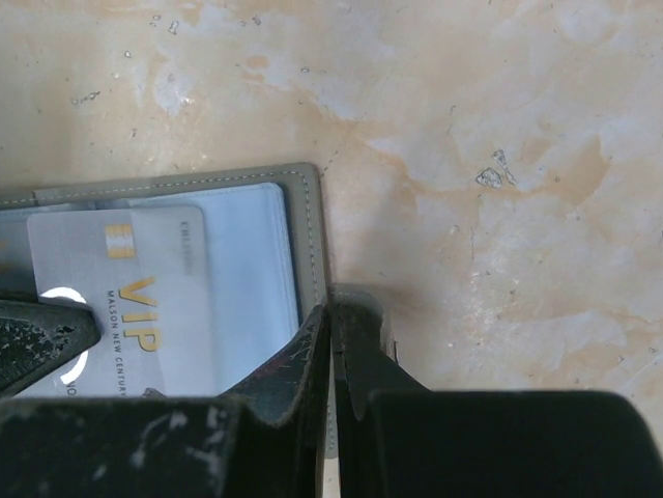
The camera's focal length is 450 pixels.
The distance from the camera to the point at (41,344) is 14.5 centimetres.
The point at (219,320) appears at a camera distance of 15.5 centimetres.
The point at (218,79) has a depth from the camera of 14.9 centimetres.
